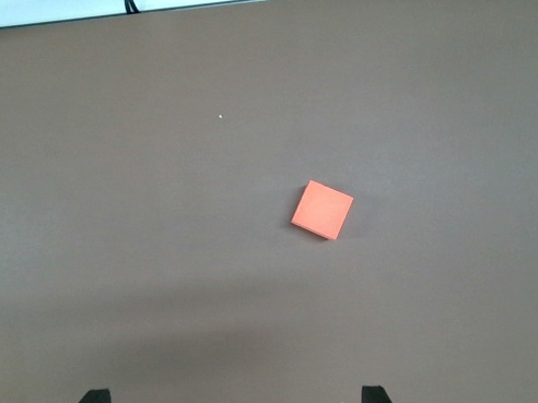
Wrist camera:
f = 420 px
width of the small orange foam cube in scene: 66 millimeters.
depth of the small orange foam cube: 554 millimeters.
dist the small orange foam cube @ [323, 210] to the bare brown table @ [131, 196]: 280 millimeters.
